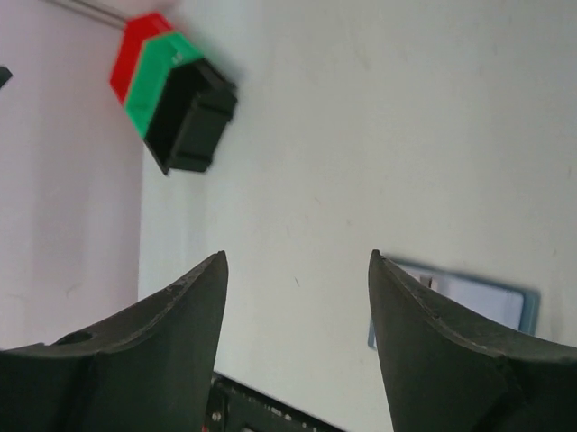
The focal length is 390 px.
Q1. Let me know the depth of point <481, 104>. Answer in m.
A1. 0.365 m

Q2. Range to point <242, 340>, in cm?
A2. 60.2 cm

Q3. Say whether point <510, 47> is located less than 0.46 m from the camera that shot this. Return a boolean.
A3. True

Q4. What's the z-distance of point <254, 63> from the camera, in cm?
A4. 61.8 cm

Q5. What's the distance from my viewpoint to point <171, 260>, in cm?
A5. 77.3 cm

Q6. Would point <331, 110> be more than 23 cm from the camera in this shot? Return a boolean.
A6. True

